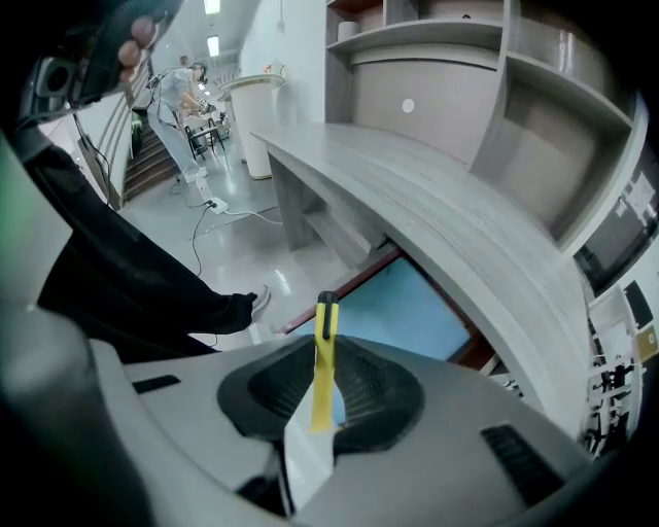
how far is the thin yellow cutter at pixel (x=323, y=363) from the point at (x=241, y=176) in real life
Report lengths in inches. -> ~61.2 inches
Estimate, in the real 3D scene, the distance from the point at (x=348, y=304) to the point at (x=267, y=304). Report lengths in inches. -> ~26.7 inches
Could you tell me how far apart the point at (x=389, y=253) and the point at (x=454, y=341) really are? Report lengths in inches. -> ~5.8 inches
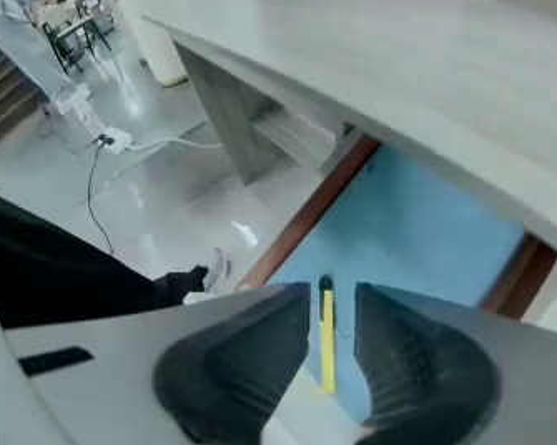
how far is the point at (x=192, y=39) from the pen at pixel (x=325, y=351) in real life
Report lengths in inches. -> ~14.0 inches
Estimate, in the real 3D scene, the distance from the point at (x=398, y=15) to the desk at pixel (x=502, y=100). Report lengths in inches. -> ~6.0 inches
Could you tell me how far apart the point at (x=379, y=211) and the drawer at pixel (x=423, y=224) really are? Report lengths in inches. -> ~1.5 inches
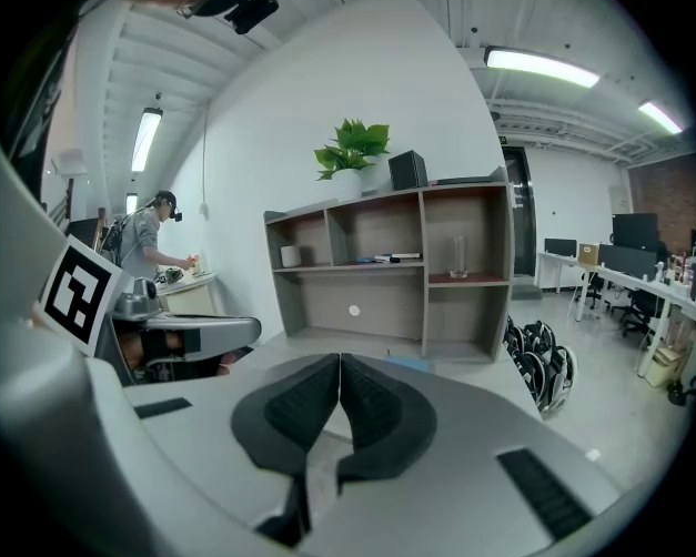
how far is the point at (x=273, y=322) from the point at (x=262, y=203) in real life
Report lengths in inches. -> ~28.8 inches
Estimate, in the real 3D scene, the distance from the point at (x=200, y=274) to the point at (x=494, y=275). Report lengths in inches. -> ~73.6 inches
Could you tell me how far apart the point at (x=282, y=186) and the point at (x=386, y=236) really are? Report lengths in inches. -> ~22.9 inches
